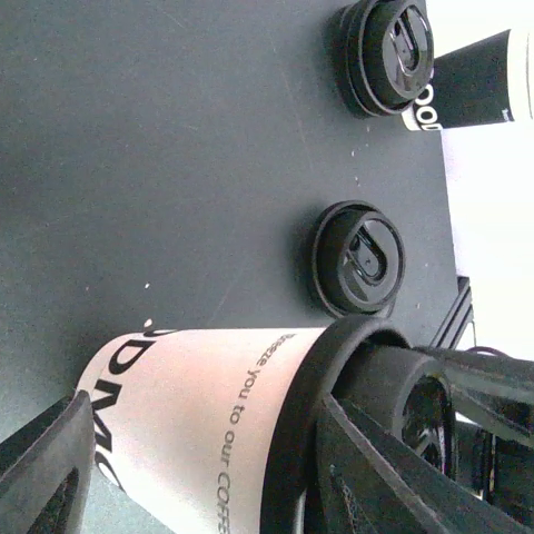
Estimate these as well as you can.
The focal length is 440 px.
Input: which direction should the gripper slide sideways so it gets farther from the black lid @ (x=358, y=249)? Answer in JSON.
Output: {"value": "left"}
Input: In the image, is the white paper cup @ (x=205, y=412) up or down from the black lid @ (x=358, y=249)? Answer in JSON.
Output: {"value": "down"}
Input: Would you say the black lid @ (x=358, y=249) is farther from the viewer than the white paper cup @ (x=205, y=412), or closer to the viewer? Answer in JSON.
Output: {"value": "farther"}
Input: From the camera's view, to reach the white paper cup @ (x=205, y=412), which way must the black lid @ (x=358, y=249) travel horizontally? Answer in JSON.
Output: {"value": "left"}
